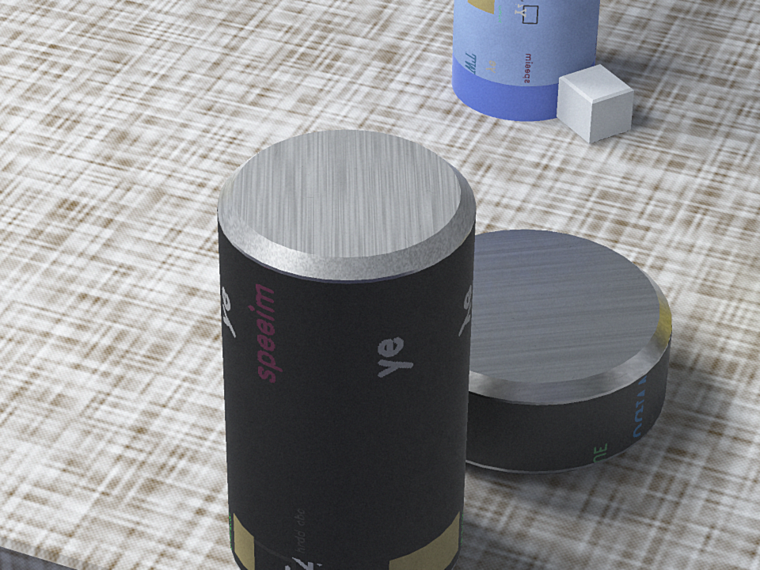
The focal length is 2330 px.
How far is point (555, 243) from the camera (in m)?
0.73
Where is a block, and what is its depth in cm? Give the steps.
Position in the image: (594, 104)
Edges: (556, 116), (633, 90)
Span in the image = √((633 - 556)² + (116 - 90)²) = 81 px
True span ≈ 3.1 cm
Distance = focal length × true span / span in the image = 2330 × 3.1 / 81 = 89.2 cm
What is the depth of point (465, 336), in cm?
60.6
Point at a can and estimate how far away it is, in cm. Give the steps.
Position in the image: (346, 353)
Edges: (222, 349), (469, 349)
Span in the image = 469 - 222 = 247 px
True span ≈ 6.4 cm
Distance = focal length × true span / span in the image = 2330 × 6.4 / 247 = 60.4 cm
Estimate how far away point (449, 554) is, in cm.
64.5
